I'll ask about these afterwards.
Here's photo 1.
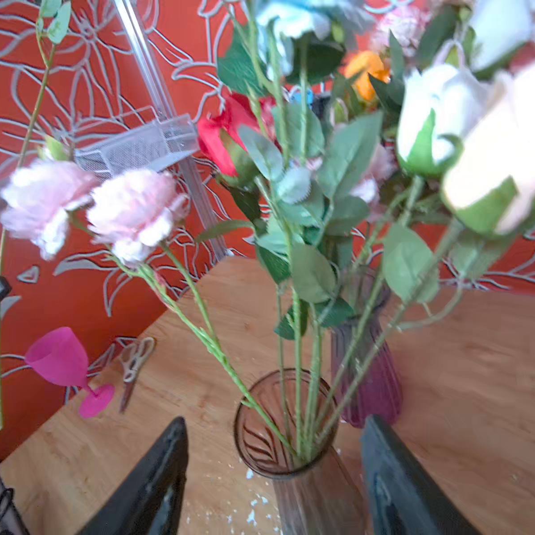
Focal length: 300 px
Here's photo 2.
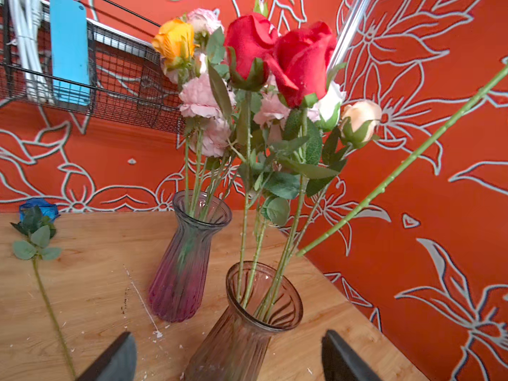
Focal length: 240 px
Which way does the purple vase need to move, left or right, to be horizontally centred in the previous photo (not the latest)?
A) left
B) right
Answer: A) left
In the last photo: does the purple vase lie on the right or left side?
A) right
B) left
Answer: B) left
